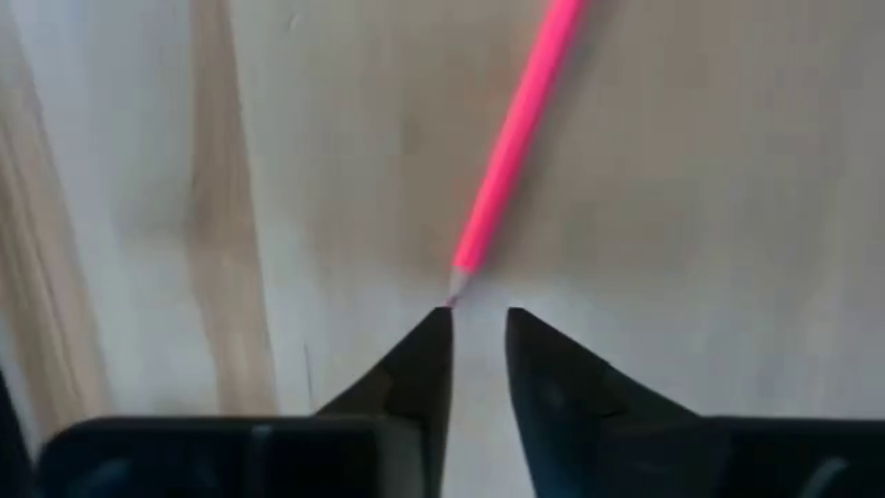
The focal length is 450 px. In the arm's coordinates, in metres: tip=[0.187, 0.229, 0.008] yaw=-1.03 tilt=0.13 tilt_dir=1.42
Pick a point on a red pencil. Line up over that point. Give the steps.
Red pencil: pixel (508, 143)
Going straight down, the gripper lands at: (488, 283)
Error right in the picture: about 0.005 m
Error up in the picture: about 0.044 m
Picture right, in the arm's axes = (cos(yaw), sin(yaw)) = (cos(-1.03), sin(-1.03)) = (0.515, -0.857)
Picture up, in the arm's axes = (-sin(yaw), cos(yaw)) = (0.857, 0.515)
Move = error right * picture right + error up * picture up = 0.005 * (0.515, -0.857) + 0.044 * (0.857, 0.515) = (0.040, 0.018) m
New position = tip + move = (0.187, 0.229) + (0.040, 0.018) = (0.227, 0.247) m
Distance to move = sqrt(0.040^2 + 0.018^2) = 0.044 m
Lined up already (within 0.02 m)? 0.044 >= 0.02, so no
